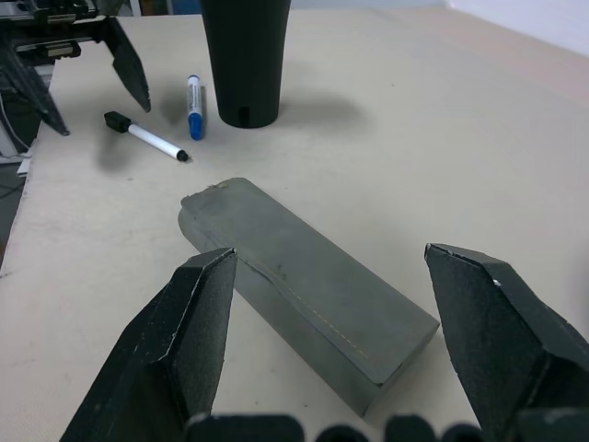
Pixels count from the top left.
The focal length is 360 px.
Input: For the log: distance between the spot at (317,268) and the spot at (214,352) (mm)? Roughly is fine. Spell it out.
Output: One hundred nine millimetres.
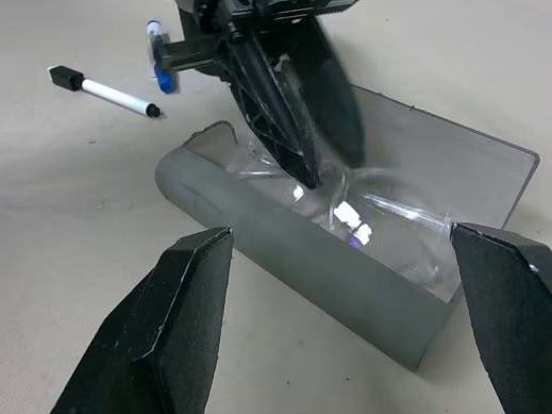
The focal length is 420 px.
Input: For the log: distance between the spot at (223,145) and the spot at (288,193) (mm)? Roughly is fine. Spell it out.
Output: Forty-eight millimetres.
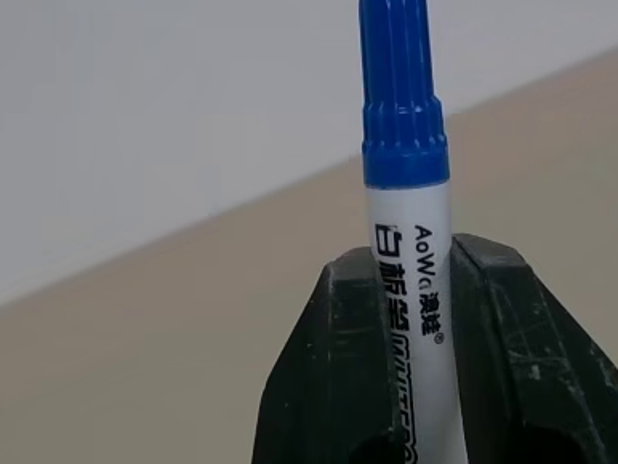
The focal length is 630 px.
Input: For the log: distance between the spot at (378,399) and the spot at (516,93) (mm)? Roughly is fine. Spell it out.
Output: Six hundred sixty-four millimetres.
